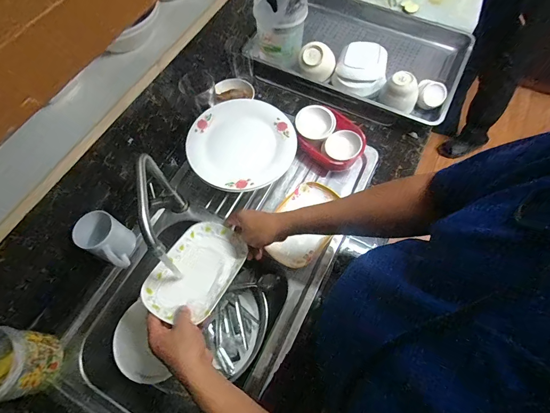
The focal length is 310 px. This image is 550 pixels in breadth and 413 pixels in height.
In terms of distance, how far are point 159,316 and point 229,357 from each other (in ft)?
0.736

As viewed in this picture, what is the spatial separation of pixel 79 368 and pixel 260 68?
2.723 ft

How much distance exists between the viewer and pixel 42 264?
1.923ft

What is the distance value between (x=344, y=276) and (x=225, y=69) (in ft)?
2.060

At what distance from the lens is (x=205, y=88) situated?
77.2cm

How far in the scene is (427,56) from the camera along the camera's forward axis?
0.954m

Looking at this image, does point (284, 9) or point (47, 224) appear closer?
point (47, 224)

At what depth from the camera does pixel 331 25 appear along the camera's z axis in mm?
1017

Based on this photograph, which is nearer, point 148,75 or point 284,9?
point 148,75

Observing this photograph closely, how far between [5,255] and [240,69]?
681 millimetres

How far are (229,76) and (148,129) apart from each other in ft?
0.963

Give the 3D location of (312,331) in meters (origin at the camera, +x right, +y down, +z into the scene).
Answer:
(0.070, 0.234, 0.576)

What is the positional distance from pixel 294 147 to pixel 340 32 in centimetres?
58.7

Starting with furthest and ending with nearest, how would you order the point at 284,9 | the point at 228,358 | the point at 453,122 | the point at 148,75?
the point at 453,122 → the point at 284,9 → the point at 228,358 → the point at 148,75

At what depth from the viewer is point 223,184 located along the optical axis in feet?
2.129

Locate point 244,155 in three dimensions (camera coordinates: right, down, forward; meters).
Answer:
(-0.068, -0.115, 0.694)

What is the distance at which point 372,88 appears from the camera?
82.5 cm

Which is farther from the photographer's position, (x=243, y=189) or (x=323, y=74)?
(x=323, y=74)

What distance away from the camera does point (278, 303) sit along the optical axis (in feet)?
2.294

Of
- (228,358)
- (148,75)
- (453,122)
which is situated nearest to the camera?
(148,75)

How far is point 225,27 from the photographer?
79.3 cm

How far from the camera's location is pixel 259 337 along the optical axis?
0.684 meters

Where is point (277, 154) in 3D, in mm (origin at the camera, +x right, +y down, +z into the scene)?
(5, -116, 685)
